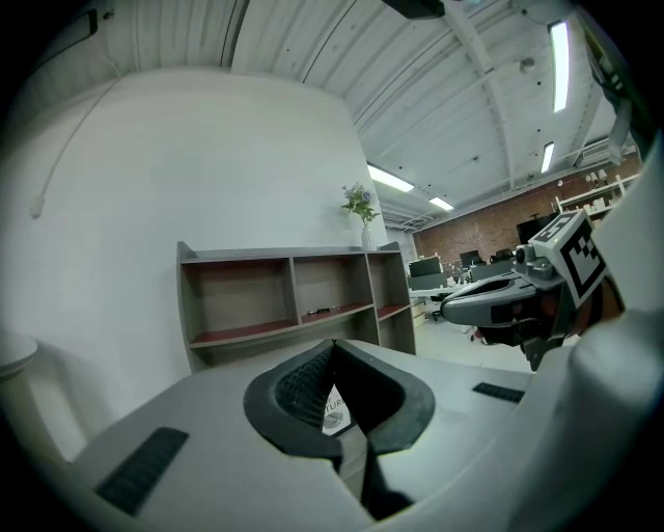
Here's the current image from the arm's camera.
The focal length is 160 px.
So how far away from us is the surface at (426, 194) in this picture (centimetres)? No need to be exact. around 430 cm
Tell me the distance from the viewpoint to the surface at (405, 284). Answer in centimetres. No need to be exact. around 105 cm
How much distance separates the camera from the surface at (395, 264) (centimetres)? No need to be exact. around 110 cm
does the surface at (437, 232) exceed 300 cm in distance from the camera yep
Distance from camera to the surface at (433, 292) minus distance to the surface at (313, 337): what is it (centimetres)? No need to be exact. around 232 cm
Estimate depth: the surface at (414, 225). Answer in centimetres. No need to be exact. around 620 cm
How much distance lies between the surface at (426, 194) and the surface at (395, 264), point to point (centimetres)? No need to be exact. around 465 cm
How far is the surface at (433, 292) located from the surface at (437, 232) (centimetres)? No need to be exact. around 407 cm
